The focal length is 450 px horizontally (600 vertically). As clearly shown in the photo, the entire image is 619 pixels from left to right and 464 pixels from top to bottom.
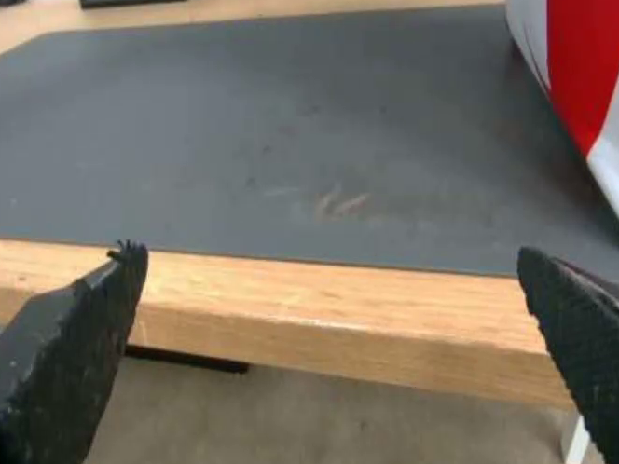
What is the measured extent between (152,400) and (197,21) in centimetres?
99.9

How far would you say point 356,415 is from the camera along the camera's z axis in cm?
124.0

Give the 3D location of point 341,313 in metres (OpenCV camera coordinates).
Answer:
(0.014, 0.027, 0.201)

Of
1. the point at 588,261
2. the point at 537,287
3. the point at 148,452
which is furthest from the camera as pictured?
the point at 148,452

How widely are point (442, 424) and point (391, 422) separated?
0.13 m

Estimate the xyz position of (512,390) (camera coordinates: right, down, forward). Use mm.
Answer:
(83, 49, 184)

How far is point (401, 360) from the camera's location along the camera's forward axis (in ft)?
0.64

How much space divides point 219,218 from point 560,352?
0.635ft

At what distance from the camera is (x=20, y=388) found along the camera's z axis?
7.4 centimetres

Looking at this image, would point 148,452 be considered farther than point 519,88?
Yes

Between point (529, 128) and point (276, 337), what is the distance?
204 millimetres

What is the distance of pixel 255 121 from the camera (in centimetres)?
35.4

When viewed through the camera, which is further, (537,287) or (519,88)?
(519,88)

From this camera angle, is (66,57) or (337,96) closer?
(337,96)

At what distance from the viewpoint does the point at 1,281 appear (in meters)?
0.25

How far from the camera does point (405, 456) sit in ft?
3.80

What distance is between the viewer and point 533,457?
3.688 feet

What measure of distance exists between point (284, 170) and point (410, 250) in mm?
102

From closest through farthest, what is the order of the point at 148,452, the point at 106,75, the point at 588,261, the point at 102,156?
the point at 588,261 < the point at 102,156 < the point at 106,75 < the point at 148,452

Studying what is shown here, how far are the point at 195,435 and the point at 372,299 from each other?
116.8cm

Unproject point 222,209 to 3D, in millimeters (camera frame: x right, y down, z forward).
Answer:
(-52, -10, 269)

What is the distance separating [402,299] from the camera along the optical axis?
7.98 inches

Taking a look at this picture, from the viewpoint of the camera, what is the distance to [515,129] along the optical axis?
11.95 inches
